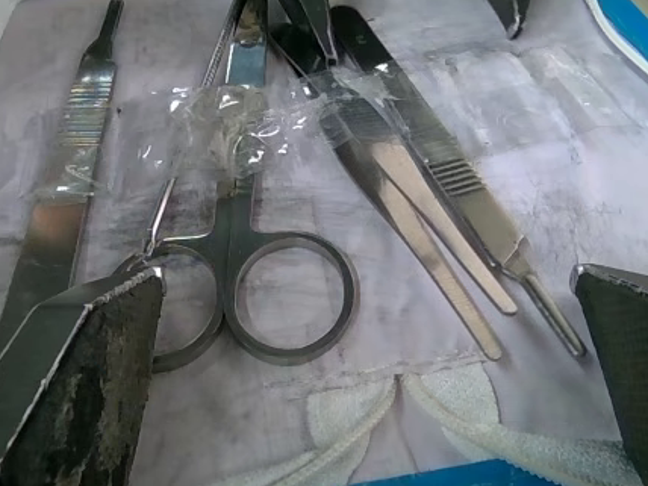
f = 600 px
(1) So how far away from us is the spot at (x=297, y=84) in this picture?
Solution: Approximately 14 cm.
(2) Could you estimate how far the spot at (x=140, y=418) is from the camera?
Solution: The camera is 8 cm from the spot at (x=140, y=418).
(3) For this image, determine the depth of the spot at (x=183, y=61).
Solution: It's 15 cm away.
(4) What's the distance to the spot at (x=495, y=447) from the camera position?
Solution: The spot at (x=495, y=447) sits about 8 cm away.
(5) What distance is the spot at (x=38, y=167) from the camera at?
Solution: Depth: 13 cm.
